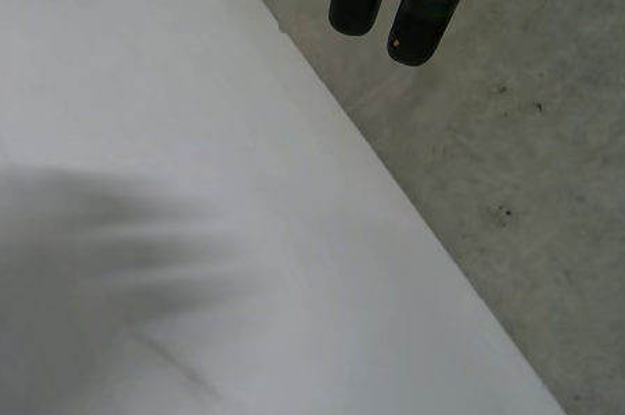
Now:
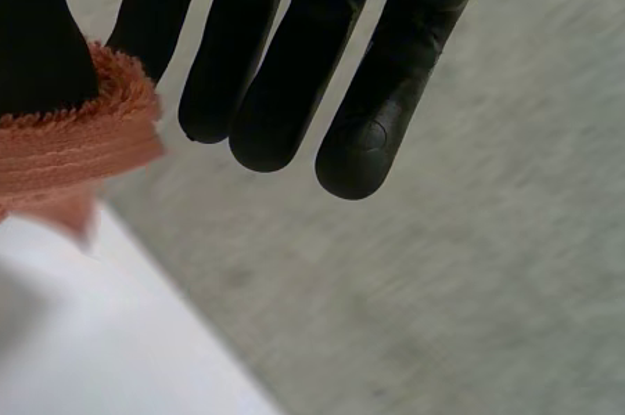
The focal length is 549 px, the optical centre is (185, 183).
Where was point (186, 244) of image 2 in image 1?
[443, 174]
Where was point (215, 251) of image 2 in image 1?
[479, 184]
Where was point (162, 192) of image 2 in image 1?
[423, 117]
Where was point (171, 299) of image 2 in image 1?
[421, 228]
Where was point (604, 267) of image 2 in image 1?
out of view
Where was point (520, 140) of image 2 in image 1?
out of view
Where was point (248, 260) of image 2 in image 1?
[520, 199]
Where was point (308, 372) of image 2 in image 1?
[581, 334]
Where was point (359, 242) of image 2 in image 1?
out of view
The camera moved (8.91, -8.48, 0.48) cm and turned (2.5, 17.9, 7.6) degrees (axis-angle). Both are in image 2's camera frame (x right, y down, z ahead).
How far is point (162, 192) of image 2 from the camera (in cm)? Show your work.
In image 1: (423, 117)
Lens distortion: small
With the camera's turn undone = (423, 117) rotated by (-2.5, -17.9, -7.6) degrees = (230, 128)
Shift in x = 230 - 162 = 68 px
Pixels from centre = 230 - 185 = 45 px
Depth = (focal length * move right - pixels from centre * move ahead) / shift = (549 * 8.91 - 45 * 0.48) / 68 = (4891.59 - 21.6) / 68 = 4869.99 / 68 = 71.6 cm
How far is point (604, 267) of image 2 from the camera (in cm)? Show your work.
In image 1: out of view, so can't triangulate
Estimated depth: about 53.4 cm
